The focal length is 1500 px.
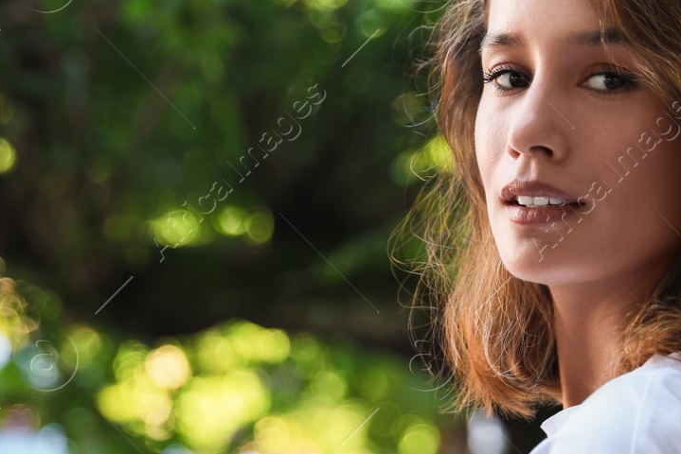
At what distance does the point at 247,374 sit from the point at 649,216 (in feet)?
25.4

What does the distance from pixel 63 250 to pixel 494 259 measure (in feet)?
12.2

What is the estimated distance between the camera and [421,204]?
233cm

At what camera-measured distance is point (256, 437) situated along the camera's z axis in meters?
5.96

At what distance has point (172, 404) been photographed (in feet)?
18.4

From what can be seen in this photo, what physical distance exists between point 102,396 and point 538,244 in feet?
13.7

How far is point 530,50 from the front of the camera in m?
1.33

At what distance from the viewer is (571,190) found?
4.27 feet

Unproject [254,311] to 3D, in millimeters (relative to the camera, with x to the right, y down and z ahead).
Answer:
(-316, 309, 5468)

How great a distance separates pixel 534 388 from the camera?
1618 millimetres

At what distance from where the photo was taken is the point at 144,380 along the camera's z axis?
6.19 metres

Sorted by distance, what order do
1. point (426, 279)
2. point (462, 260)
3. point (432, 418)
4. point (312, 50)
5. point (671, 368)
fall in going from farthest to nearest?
point (432, 418)
point (312, 50)
point (426, 279)
point (462, 260)
point (671, 368)

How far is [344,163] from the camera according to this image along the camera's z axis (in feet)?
17.3

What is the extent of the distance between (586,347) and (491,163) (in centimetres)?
19

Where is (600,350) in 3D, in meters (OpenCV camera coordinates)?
(0.23, 0.11, 1.37)

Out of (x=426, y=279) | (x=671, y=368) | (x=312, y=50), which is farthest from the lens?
(x=312, y=50)

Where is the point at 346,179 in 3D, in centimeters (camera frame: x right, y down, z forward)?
(2, -17, 532)

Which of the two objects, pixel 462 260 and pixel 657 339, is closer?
pixel 657 339

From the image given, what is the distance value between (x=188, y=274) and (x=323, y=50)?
1.17 metres

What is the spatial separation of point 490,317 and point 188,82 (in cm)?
299

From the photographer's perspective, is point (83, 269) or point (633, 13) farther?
point (83, 269)

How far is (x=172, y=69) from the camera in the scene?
4732mm

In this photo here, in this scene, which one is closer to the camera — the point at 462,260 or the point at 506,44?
the point at 506,44
